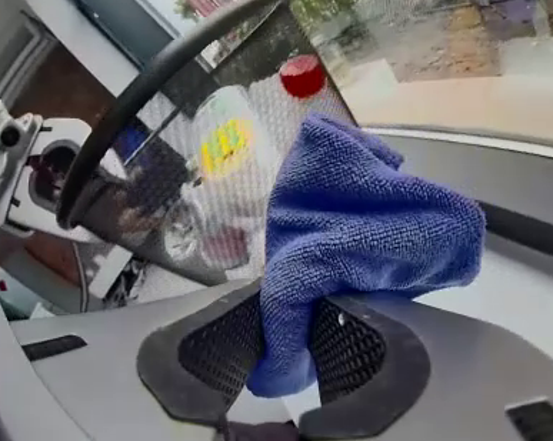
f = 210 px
Could you estimate how far the point at column 337, row 290 is from the camera? Roughly is fine. 9 centimetres
So how far away from us is the point at column 327, row 157 in this picture? Roughly is fine. 9 centimetres
The point at column 272, row 301 is how far from the camera? Roughly is fine. 9 centimetres
How far back from the lens is the point at column 415, row 181? Roughly is fine. 8 centimetres
